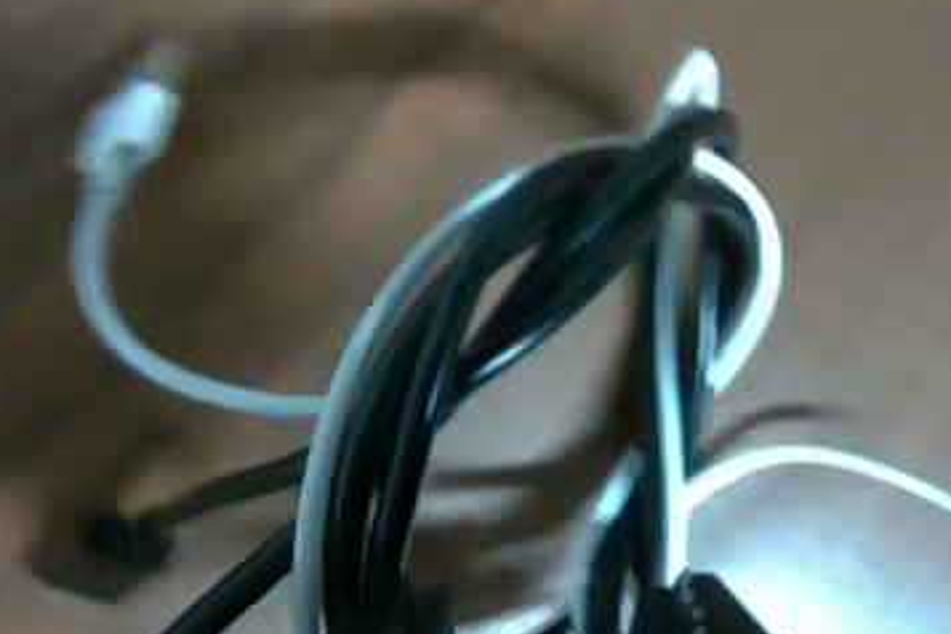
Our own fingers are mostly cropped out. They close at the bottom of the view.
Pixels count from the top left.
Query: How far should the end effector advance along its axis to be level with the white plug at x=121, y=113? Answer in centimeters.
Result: Looks like 9.0cm.
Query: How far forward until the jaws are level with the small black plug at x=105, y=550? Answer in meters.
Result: 0.053m forward.
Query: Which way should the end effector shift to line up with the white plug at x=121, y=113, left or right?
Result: Left for the white plug at x=121, y=113.
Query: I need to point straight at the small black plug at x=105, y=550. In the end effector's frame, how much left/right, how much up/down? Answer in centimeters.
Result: Move the gripper 8.1cm left and 3.6cm down.
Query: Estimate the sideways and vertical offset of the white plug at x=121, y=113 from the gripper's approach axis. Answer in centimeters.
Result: Shift 7.9cm left and 3.6cm up.
